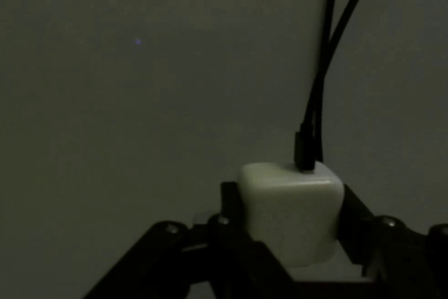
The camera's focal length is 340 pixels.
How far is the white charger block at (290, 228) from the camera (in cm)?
16.0
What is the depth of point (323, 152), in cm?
20.0
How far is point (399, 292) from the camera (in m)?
0.080
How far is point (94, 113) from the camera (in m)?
0.177
